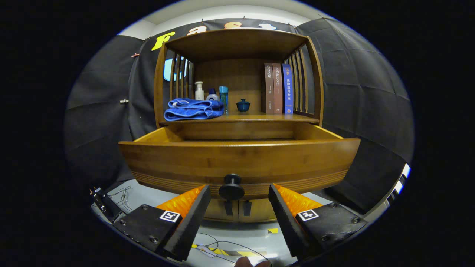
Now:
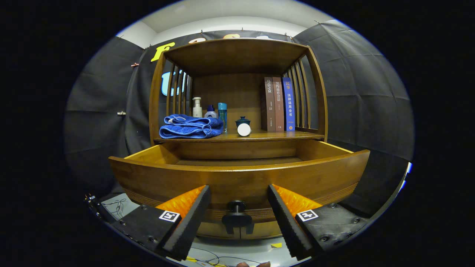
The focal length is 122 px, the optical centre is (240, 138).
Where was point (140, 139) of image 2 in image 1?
[144, 125]
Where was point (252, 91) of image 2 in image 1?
[253, 75]
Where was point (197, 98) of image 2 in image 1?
[199, 83]
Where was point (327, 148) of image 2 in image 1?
[320, 133]
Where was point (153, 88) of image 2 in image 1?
[156, 76]
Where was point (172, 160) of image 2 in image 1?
[176, 140]
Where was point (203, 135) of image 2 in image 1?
[205, 116]
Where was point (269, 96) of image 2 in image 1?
[268, 81]
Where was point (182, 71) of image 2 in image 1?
[184, 58]
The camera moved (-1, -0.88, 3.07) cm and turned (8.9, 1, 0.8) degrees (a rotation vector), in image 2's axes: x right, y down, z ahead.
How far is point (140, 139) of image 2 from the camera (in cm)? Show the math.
In image 1: (144, 125)
Lens distortion: too large to triangulate
Depth by eye ≈ 90.6 cm
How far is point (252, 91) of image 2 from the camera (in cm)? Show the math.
In image 1: (253, 75)
Lens distortion: too large to triangulate
Depth by eye ≈ 61.6 cm
